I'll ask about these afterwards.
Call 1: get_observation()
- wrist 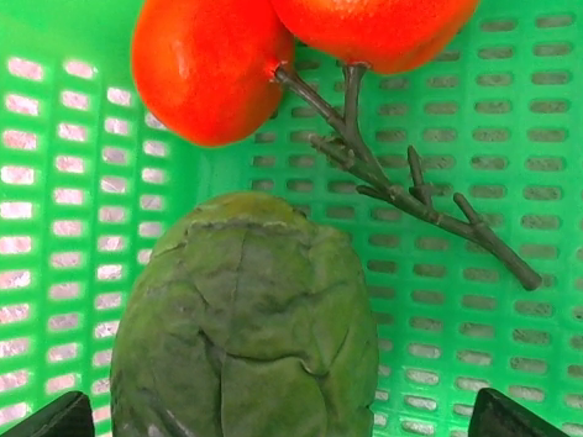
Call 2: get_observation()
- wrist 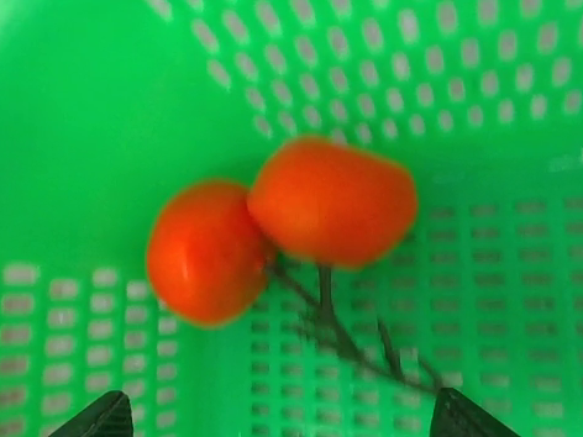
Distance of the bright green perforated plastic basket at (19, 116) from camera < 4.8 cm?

No.

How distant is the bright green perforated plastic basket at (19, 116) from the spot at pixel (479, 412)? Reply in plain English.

The 3D distance between the spot at pixel (479, 412) and the bright green perforated plastic basket at (19, 116) comes to 10.9 cm.

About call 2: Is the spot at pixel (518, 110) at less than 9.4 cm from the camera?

No.

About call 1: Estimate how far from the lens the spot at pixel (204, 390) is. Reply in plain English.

The range from the camera to the spot at pixel (204, 390) is 8.0 cm.

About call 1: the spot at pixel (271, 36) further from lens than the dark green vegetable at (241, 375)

Yes.

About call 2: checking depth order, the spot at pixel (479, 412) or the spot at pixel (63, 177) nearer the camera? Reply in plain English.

Between the spot at pixel (479, 412) and the spot at pixel (63, 177), the one closer to the camera is the spot at pixel (479, 412).

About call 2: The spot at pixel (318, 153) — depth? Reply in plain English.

Measured from the camera, the spot at pixel (318, 153) is 12.2 cm away.

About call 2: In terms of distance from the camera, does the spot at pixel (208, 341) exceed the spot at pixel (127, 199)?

Yes.

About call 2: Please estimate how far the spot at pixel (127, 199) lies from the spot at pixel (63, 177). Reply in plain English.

The estimated distance from the spot at pixel (63, 177) to the spot at pixel (127, 199) is 2.0 cm.

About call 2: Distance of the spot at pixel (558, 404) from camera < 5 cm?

No.

